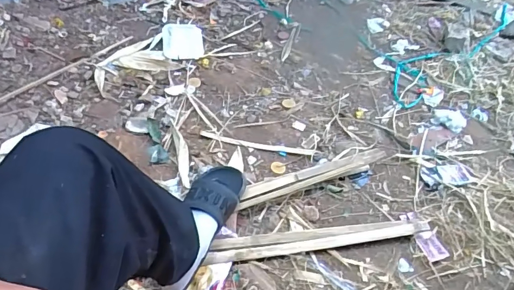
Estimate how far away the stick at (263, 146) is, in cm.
109.4
